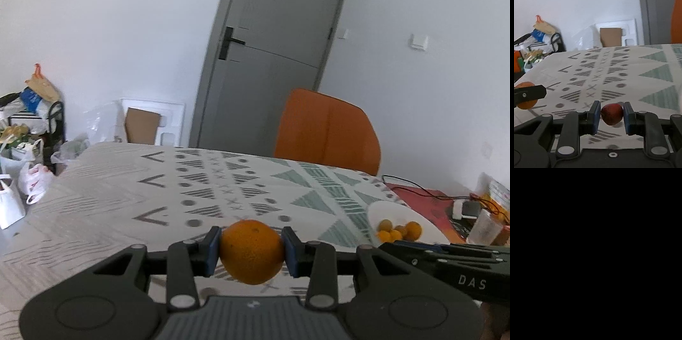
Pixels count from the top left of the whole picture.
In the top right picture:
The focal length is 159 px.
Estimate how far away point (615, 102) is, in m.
0.29
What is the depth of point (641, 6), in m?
1.54
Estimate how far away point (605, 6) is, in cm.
162.4
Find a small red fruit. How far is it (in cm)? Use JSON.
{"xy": [612, 114], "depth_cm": 11.8}
